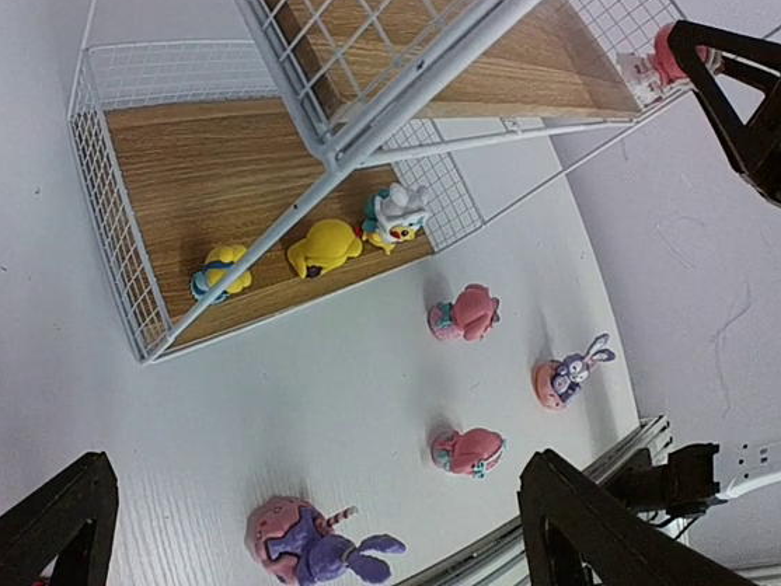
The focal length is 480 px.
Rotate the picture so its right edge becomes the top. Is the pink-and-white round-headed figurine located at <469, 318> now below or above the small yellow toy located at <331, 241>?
Above.
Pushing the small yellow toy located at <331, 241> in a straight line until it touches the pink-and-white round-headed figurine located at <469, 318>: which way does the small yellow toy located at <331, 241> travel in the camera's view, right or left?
Right.
